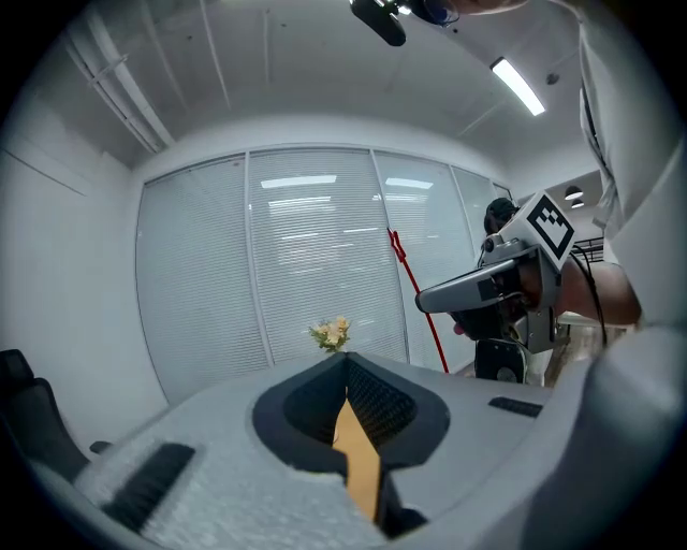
The spot at pixel (443, 293) appears at a camera distance of 145 millimetres.
The image puts the spot at pixel (434, 156) at a depth of 1570 millimetres.
The camera depth at the spot at pixel (378, 147) is 1335 millimetres.
Taking depth into account, the spot at pixel (219, 335) and the spot at pixel (443, 293) are 1352 millimetres apart.
The spot at pixel (251, 200) sits 1063 millimetres from the camera.
When the spot at pixel (283, 138) and the spot at pixel (219, 335) are compared by distance to the camera, the closer is the spot at pixel (219, 335).
The distance of the spot at pixel (378, 147) from the spot at pixel (251, 200) is about 1261 millimetres.
